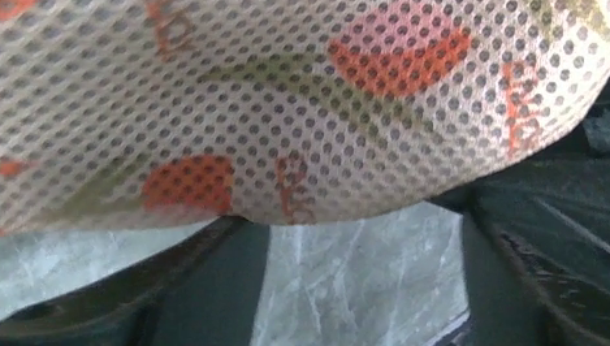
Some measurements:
The picture puts the surface at <281, 63> at a depth of 11.7 centimetres.
The estimated depth of the surface at <87, 303> from the camera is 8.4 centimetres.
The vector from the surface at <281, 63> to the surface at <145, 307> has a length of 5.7 centimetres.
In this image, the depth of the surface at <238, 22> is roughly 10.7 centimetres.
The camera's distance to the surface at <22, 138> comes out to 10.6 centimetres.
